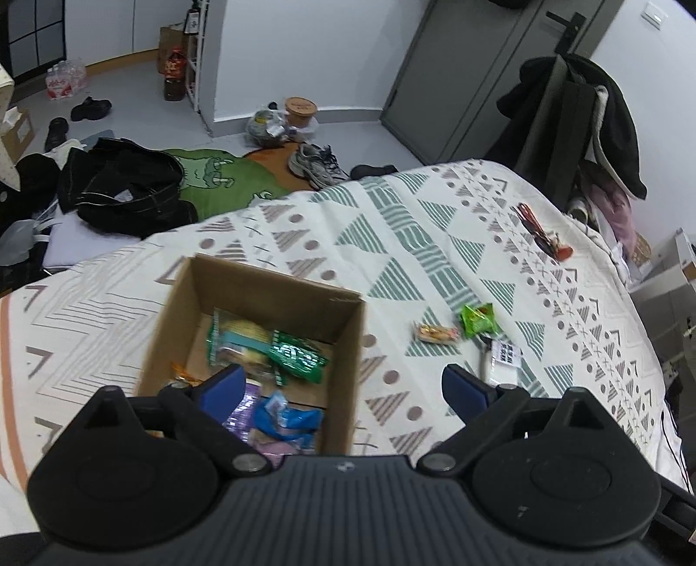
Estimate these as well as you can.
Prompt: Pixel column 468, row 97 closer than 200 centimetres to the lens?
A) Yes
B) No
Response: A

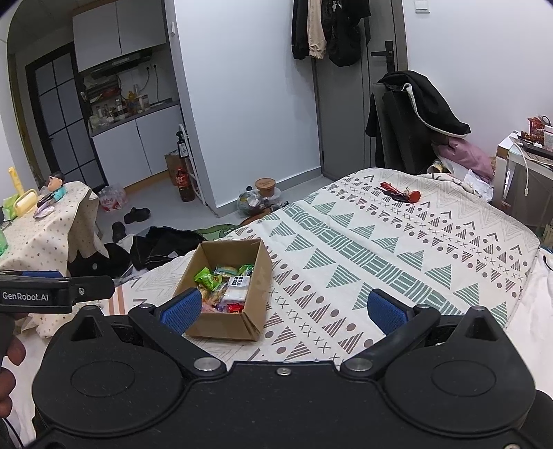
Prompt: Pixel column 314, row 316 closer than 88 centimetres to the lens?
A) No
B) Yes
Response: B

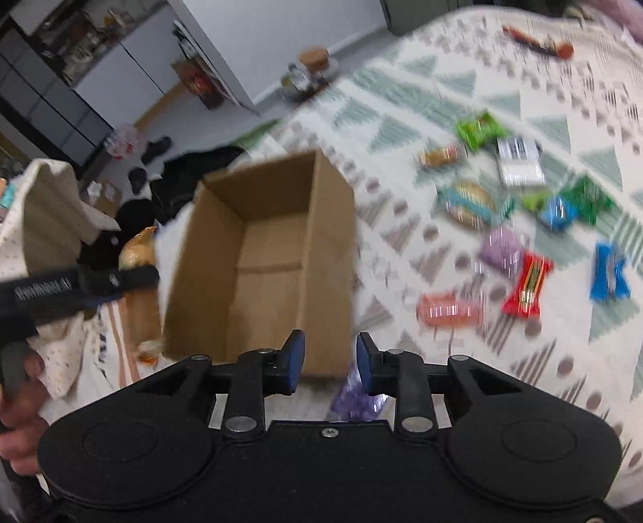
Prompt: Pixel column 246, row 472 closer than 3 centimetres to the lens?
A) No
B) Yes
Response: A

